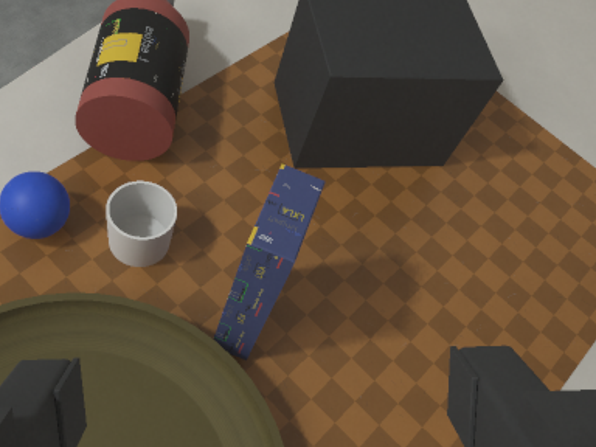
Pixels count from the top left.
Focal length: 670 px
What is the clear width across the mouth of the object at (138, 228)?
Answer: 0.037 meters
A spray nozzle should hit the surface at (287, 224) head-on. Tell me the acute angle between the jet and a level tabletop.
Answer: 90 degrees
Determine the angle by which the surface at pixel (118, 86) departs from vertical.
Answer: 80 degrees
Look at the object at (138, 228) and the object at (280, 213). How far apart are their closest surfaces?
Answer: 0.047 meters
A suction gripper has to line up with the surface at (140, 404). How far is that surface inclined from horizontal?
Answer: 0 degrees
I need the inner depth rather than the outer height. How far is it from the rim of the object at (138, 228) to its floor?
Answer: 0.032 meters
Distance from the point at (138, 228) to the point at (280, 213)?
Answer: 0.145 meters
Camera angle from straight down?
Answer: 36 degrees
